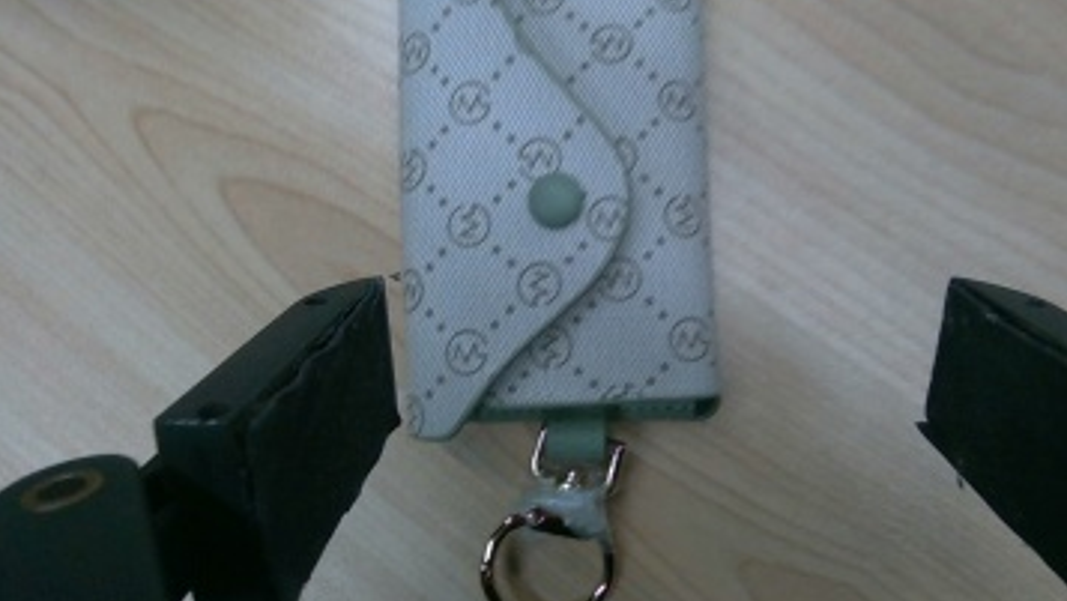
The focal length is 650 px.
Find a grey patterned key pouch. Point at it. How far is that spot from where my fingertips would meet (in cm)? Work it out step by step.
Where the fingertips would meet: pixel (657, 303), depth ~ 11.2 cm
Grey patterned key pouch: pixel (557, 276), depth ~ 12.2 cm
Forward = object depth - fingertip depth = 12.2 - 11.2 = 1.0 cm
Right of the fingertips ~ -1.8 cm
Down from the fingertips ~ -0.4 cm
Straight-line distance = sqrt(forward**2 + right**2 + down**2) = sqrt(1.0**2 + (-1.8)**2 + (-0.4)**2) = 2.1 cm
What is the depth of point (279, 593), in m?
0.066
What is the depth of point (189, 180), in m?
0.153
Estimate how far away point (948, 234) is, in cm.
14.6
